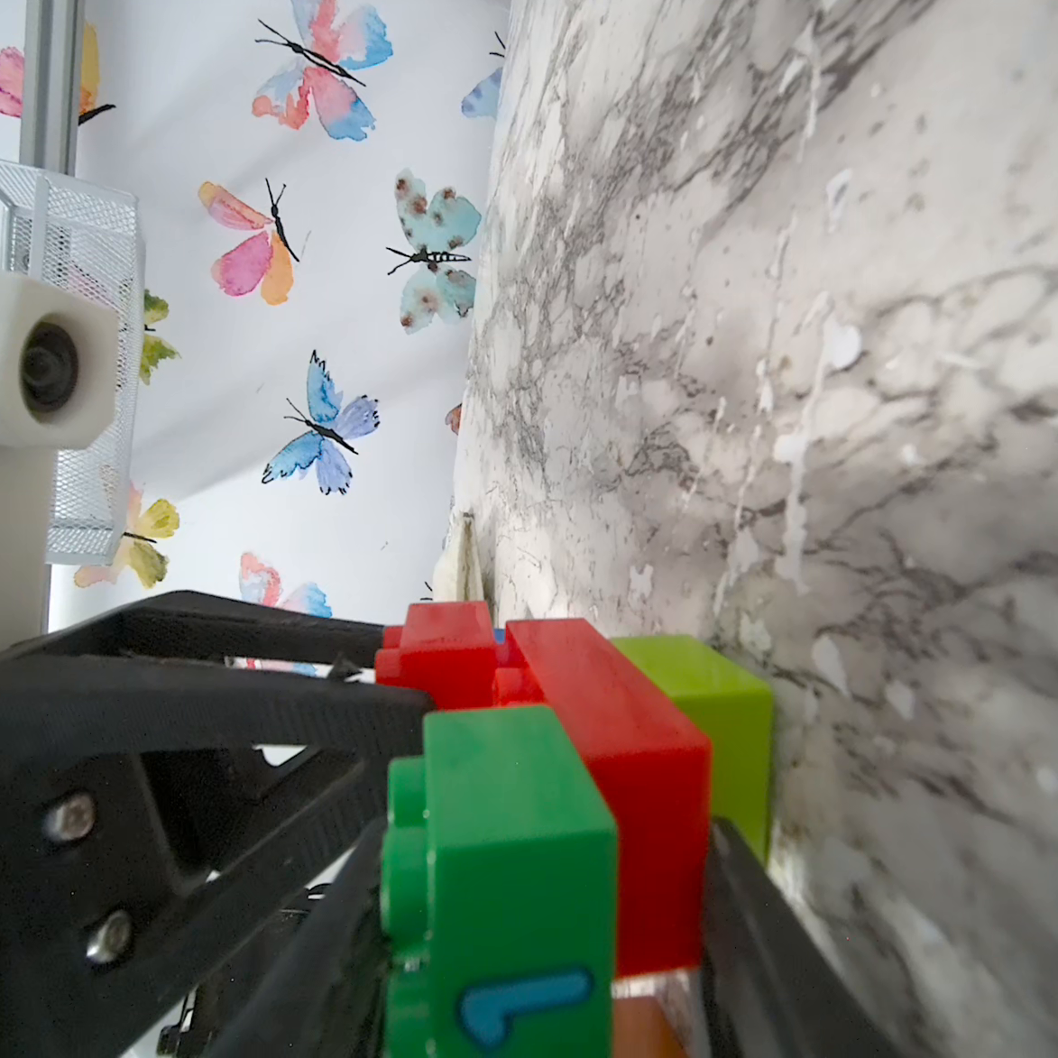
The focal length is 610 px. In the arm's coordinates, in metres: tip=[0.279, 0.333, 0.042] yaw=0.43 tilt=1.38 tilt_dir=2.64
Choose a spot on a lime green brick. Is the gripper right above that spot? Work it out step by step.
Lime green brick: at (714, 691)
Going straight down, the gripper lands at: (758, 858)
Offset right in the image ≈ 0.012 m (as if seen from straight overhead; perspective puts the point's pixel left of the landing spot)
Offset up in the image ≈ 0.024 m
Image right, in the arm's axes = (cos(yaw), sin(yaw)) = (cos(0.43), sin(0.43)) = (0.909, 0.417)
Image up, in the arm's axes = (-sin(yaw), cos(yaw)) = (-0.417, 0.909)
Move = offset right × image right + offset up × image up = 0.012 × (0.909, 0.417) + 0.024 × (-0.417, 0.909) = (0.001, 0.027) m
New position = tip + move = (0.279, 0.333) + (0.001, 0.027) = (0.280, 0.360) m
Length of the move = √(0.001² + 0.027²) = 0.027 m
Lined up (within 0.02 m)? 0.027 ≥ 0.02, so no
